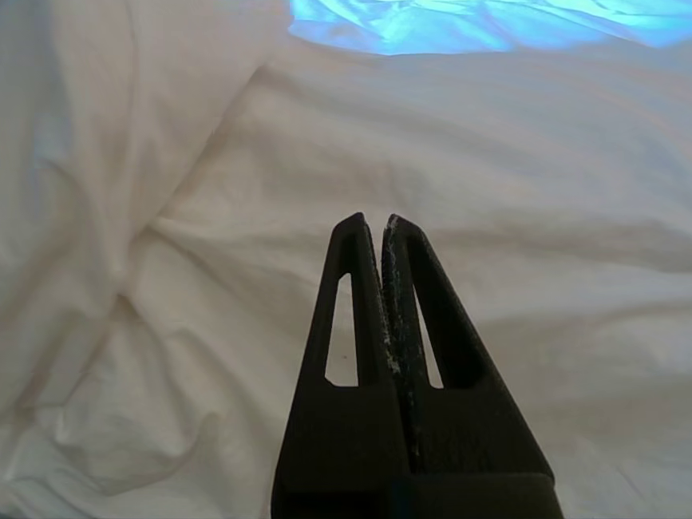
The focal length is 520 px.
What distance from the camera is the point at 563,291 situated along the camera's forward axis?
30.7cm

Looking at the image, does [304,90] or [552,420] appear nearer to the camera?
[552,420]

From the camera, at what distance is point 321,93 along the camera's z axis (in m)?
0.404

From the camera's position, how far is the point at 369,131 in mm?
381

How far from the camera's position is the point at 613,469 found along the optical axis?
27.4 cm

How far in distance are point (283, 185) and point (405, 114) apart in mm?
110

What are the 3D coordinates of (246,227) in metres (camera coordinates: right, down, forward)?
(-0.068, -0.021, 0.347)

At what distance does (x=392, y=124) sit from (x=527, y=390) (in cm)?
21.1

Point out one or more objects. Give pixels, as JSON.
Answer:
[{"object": "draped duvet", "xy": [548, 204]}]

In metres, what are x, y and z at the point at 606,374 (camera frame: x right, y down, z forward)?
(0.146, 0.065, 0.287)

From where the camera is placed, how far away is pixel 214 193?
0.363 metres

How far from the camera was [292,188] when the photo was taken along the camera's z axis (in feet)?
1.193

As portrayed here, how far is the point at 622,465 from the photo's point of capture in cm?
27.4

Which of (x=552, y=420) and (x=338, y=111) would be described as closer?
(x=552, y=420)

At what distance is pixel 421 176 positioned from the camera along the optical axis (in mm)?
355

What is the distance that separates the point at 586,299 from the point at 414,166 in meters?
0.141

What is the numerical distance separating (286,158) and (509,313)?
0.188 meters
